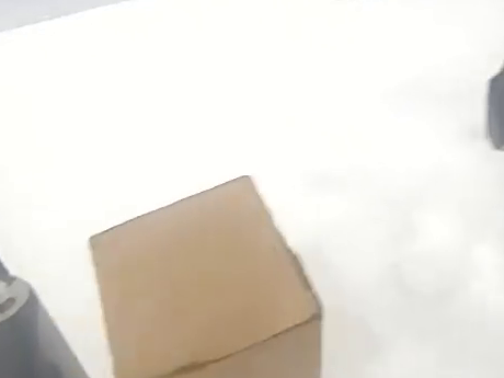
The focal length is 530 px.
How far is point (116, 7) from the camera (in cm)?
54.6
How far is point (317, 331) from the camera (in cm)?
21.0
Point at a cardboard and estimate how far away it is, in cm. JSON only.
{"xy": [212, 312], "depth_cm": 20.2}
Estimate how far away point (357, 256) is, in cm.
32.7
